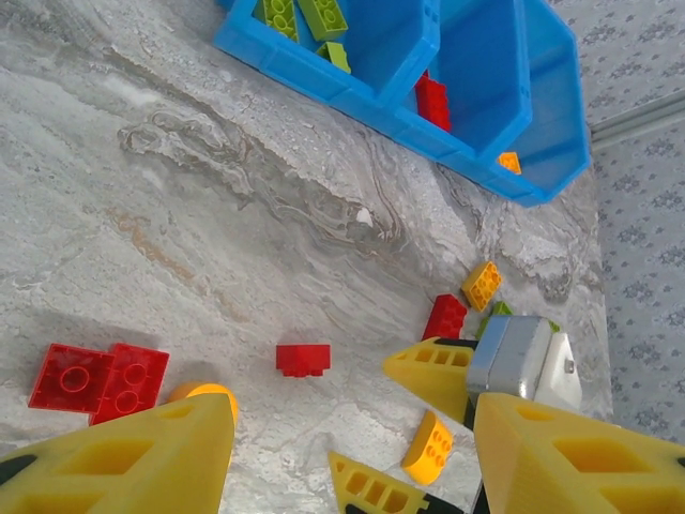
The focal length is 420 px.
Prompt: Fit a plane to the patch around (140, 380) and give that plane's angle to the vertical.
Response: 88 degrees.

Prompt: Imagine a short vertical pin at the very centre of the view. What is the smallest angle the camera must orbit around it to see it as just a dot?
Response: 39 degrees.

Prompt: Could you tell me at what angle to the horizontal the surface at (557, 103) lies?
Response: 88 degrees.

